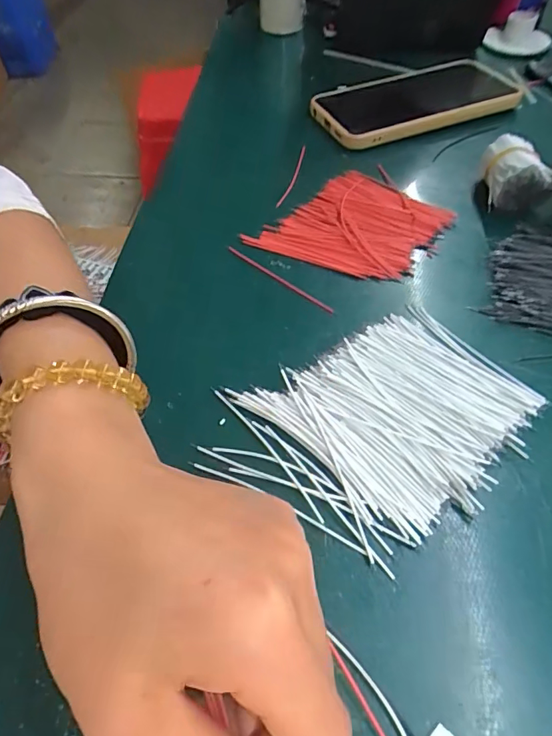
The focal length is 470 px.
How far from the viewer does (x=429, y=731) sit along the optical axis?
0.151 meters

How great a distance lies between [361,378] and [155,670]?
151 millimetres

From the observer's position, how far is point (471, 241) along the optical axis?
0.306m

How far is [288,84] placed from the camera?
0.583 meters

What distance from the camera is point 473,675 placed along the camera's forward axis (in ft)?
0.528

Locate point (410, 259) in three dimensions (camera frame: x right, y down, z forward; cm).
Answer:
(8.4, -6.8, 29.4)

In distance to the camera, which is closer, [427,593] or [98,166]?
[427,593]

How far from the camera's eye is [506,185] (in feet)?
1.027

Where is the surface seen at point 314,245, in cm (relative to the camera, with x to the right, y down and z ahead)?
(2.5, -7.8, 30.0)

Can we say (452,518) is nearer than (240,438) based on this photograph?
Yes

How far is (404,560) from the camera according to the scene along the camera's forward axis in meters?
0.184

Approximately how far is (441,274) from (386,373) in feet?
0.308

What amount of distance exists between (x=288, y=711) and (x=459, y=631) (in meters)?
0.087

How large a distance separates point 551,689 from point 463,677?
3.0 centimetres

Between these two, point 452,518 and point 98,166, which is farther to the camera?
point 98,166

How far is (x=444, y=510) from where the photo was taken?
194 millimetres

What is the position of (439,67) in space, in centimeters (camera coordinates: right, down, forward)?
(15.5, -28.5, 44.5)

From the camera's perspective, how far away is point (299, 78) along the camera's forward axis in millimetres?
567

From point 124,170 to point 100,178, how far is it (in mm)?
92

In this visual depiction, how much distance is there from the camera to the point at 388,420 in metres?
0.214

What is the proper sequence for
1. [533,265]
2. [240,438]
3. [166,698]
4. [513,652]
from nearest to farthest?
[166,698] < [513,652] < [240,438] < [533,265]

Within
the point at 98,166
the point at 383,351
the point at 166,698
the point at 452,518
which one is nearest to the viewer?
the point at 166,698

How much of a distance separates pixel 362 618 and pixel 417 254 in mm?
215
